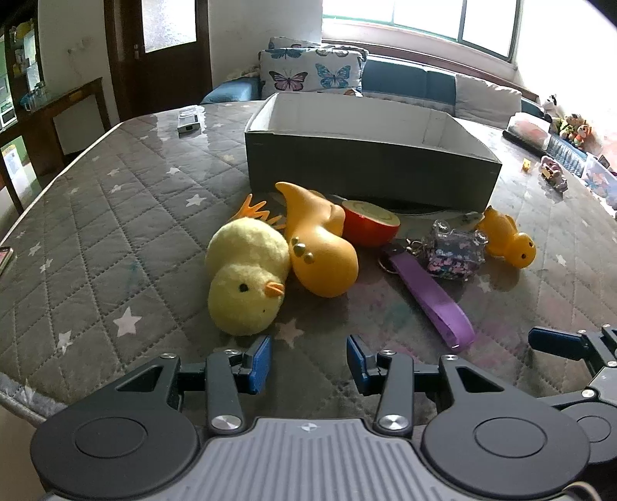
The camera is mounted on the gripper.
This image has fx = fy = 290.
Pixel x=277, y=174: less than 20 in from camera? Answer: Yes
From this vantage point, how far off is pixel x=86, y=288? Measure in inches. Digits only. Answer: 7.7
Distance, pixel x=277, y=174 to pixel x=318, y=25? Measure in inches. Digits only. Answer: 74.3
